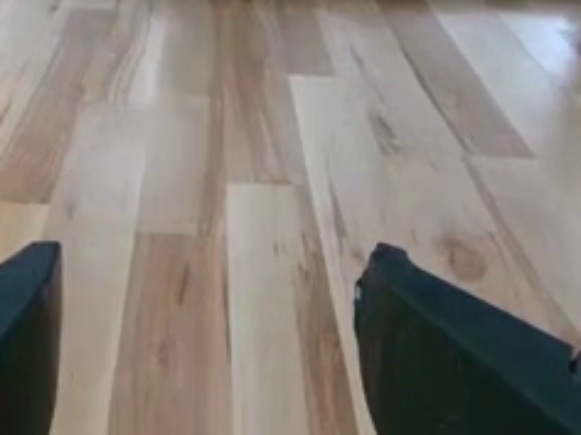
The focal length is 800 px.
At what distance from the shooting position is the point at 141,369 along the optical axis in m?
0.303

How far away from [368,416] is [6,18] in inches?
17.95

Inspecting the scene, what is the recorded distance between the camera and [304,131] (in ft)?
1.570

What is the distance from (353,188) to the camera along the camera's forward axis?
0.425 m

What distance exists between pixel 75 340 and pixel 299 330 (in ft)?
0.295

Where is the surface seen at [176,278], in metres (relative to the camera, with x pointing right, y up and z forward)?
(-0.051, -0.027, 0.349)

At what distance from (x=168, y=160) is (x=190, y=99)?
8.1 centimetres

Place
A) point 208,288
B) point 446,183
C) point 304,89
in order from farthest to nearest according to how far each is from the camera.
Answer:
point 304,89 → point 446,183 → point 208,288

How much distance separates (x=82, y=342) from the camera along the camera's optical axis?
1.014ft

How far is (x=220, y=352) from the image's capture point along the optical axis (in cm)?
31.6

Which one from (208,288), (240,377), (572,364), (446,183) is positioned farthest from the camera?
(446,183)

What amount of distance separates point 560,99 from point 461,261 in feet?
0.712

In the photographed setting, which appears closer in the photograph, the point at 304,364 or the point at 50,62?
the point at 304,364

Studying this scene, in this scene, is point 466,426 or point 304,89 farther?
point 304,89

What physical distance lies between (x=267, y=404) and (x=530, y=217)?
18.8 cm

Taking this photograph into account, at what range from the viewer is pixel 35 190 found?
39.0 centimetres

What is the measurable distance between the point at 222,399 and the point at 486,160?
0.773 feet

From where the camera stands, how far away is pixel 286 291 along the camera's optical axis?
35.1cm

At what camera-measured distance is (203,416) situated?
0.289 m

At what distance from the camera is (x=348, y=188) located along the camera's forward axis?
1.391 feet

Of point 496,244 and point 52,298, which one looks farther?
point 496,244

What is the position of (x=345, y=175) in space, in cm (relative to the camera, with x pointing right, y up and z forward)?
(2.8, 2.3, 43.7)

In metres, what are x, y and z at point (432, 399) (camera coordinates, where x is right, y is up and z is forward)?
(0.014, -0.019, 0.089)
